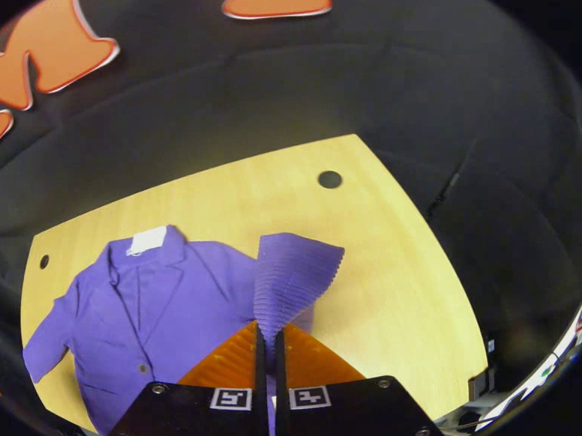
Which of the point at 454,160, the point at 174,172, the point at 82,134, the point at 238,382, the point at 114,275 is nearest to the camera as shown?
the point at 238,382

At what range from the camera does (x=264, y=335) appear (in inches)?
4.74

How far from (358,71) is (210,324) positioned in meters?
0.567

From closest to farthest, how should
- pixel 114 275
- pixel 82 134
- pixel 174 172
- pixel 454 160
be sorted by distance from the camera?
1. pixel 82 134
2. pixel 114 275
3. pixel 174 172
4. pixel 454 160

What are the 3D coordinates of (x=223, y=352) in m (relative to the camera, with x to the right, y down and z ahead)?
(-0.030, 0.074, 0.096)

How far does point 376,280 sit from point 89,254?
2.059 ft

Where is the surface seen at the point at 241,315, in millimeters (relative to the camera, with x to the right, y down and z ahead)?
(-74, 170, 339)

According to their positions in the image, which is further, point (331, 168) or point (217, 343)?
point (331, 168)

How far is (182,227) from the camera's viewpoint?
0.461 meters

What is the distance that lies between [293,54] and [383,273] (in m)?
0.436

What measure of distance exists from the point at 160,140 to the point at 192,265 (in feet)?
0.928

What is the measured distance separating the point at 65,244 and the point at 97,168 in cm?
30.1

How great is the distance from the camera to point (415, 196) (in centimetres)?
80.5

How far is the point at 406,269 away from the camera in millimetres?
378

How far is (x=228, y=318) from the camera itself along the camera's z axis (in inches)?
13.07

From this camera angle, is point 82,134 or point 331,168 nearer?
point 82,134

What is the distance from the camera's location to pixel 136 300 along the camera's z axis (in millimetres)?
351

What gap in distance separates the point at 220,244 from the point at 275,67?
14.45 inches

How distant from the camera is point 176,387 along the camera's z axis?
2.27 inches

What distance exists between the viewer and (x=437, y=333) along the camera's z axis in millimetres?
298

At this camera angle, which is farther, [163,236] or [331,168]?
[331,168]

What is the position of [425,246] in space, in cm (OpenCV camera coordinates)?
(25.5, 5.9, 40.2)

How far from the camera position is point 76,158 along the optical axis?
12.94 inches
